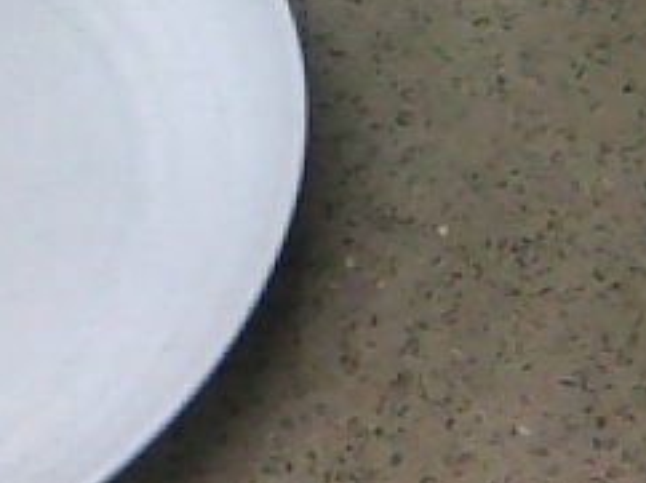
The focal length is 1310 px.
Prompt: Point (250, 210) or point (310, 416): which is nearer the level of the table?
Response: Point (310, 416).

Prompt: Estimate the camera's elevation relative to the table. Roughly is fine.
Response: About 237 mm.

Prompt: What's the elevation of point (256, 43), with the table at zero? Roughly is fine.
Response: About 25 mm.

